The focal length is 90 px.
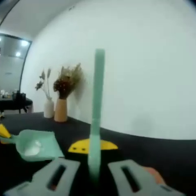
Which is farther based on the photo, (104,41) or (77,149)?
(104,41)

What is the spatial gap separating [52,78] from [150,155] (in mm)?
917

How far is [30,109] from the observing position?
1.070 m

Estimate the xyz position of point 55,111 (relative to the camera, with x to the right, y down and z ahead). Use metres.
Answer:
(-0.254, 0.080, 0.468)

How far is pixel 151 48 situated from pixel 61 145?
2.099 feet

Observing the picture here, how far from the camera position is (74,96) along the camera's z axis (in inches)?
23.73

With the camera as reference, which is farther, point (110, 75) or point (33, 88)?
point (33, 88)

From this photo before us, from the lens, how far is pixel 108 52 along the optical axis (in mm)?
482

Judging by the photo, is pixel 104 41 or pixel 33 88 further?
pixel 33 88

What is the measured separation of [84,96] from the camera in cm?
55.9

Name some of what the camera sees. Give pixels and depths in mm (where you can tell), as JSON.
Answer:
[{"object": "white vase", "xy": [48, 108], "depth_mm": 497}, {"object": "dustpan", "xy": [37, 143]}]

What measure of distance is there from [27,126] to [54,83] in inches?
11.43

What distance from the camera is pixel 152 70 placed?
365 mm

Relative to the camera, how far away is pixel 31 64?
1.179 meters

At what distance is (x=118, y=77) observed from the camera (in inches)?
17.96

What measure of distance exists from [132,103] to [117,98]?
0.291ft

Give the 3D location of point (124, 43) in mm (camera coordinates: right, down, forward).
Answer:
(165, -331, 432)

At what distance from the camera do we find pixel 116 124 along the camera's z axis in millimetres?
457
